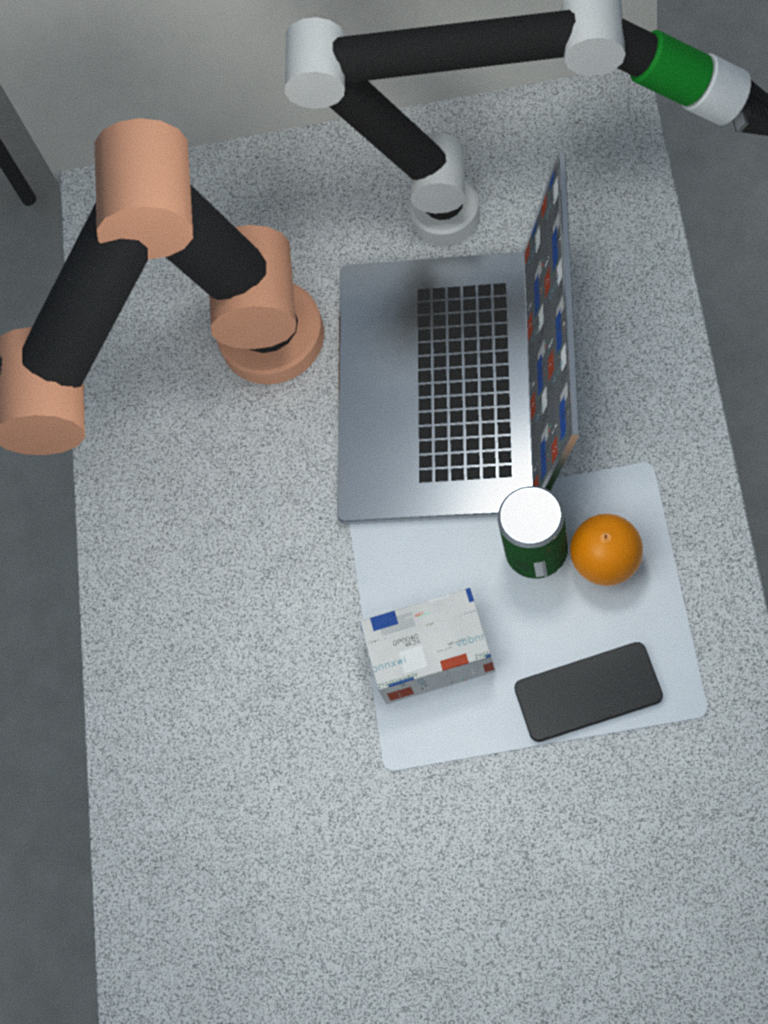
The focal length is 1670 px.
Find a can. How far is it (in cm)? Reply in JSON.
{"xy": [533, 532], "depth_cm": 183.7}
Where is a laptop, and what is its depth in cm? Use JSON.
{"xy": [457, 376], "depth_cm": 203.2}
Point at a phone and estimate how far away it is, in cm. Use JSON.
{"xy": [588, 692], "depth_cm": 186.5}
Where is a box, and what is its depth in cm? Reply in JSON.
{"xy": [427, 646], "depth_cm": 185.7}
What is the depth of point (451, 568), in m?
1.953
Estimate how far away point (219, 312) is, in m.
1.936
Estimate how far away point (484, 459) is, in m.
1.985
